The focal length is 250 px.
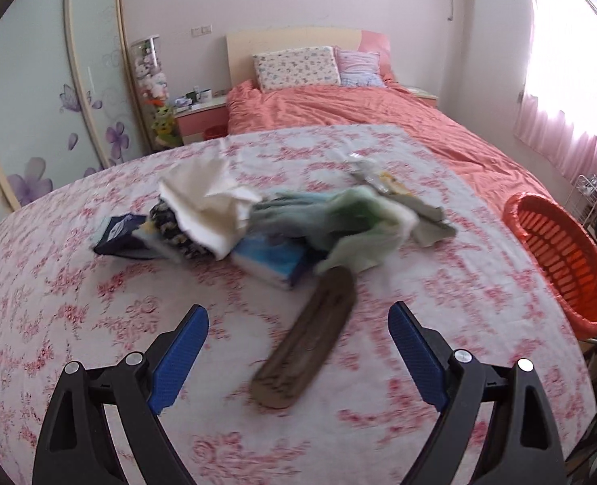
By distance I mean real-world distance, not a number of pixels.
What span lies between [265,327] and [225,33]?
7.486 ft

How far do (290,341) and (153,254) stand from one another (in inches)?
6.10

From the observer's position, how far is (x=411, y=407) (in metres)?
0.120

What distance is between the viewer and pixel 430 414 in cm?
11.4

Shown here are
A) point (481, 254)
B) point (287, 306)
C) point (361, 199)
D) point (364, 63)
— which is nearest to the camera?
point (361, 199)

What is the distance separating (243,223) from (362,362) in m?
0.124

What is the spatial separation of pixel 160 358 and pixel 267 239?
134 millimetres

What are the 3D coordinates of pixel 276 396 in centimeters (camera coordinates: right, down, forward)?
(-1.3, 9.1, 12.7)

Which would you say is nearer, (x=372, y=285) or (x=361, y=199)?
(x=361, y=199)

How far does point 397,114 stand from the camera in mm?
1289

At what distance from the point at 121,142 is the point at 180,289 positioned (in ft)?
6.250

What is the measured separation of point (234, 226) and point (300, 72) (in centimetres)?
196.7

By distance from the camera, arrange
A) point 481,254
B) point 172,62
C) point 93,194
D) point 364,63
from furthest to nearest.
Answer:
point 364,63, point 172,62, point 93,194, point 481,254

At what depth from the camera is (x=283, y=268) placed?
7.03 inches

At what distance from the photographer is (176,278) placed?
7.70 inches

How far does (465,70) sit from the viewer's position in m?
1.903

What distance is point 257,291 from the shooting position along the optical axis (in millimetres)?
187

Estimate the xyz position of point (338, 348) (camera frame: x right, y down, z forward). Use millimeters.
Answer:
(26, 70, 154)

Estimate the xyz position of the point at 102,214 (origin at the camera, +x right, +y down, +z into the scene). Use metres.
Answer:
(-0.275, -0.039, 0.269)

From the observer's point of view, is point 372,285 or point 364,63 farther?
point 364,63

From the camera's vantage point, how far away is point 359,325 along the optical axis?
0.164m

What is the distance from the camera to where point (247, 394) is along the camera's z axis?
13.2cm

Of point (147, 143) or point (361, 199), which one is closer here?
point (361, 199)
